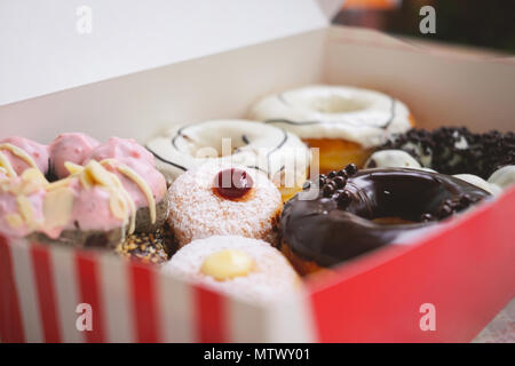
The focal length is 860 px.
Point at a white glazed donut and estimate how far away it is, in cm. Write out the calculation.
Position in the image: (334, 113)
Edges: (252, 108), (409, 119)
Apparent size = √((409 − 252)² + (119 − 108)²) = 157 px
Real size ≈ 9.2 cm
Depth = focal length × real size ÷ apparent size = 860 × 9.2 ÷ 157 = 50.4 cm
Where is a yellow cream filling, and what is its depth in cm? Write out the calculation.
Position in the image: (227, 264)
Edges: (200, 267), (253, 262)
Apparent size = √((253 − 200)² + (267 − 262)²) = 53 px
Real size ≈ 2.0 cm
Depth = focal length × real size ÷ apparent size = 860 × 2.0 ÷ 53 = 32.5 cm
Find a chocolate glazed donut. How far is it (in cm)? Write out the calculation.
Position in the image: (364, 213)
Edges: (284, 236), (474, 185)
Apparent size = √((474 − 284)² + (236 − 185)²) = 197 px
Real size ≈ 8.3 cm
Depth = focal length × real size ÷ apparent size = 860 × 8.3 ÷ 197 = 36.2 cm
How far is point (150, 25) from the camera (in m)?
0.449
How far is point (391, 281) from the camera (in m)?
0.305
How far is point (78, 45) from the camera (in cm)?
41.2
